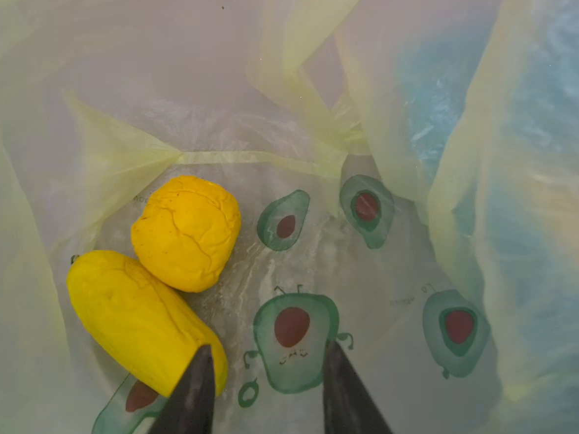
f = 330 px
(1) The round yellow-orange fruit at (187, 232): still ahead of the fingertips after they advance 0.2 m in the direction they face?
Solution: No
(2) The round yellow-orange fruit at (187, 232), relative to the gripper: left side or right side?
Solution: Left
(3) How much approach distance remains between the fingertips and the long yellow fruit at (138, 318)?
Solution: 0.076 m
(4) Where does the long yellow fruit at (138, 318) sit laterally compared with the fingertips?
Solution: Left by 0.072 m
